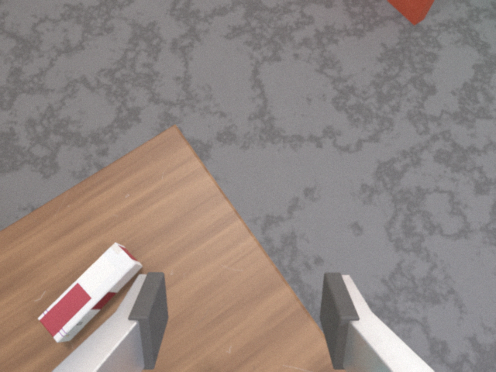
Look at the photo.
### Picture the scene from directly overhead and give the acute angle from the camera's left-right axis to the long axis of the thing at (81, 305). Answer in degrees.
48°

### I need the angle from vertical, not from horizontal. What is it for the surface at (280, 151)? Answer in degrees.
90°

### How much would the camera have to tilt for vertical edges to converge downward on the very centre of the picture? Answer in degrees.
19°

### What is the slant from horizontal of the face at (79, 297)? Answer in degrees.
0°

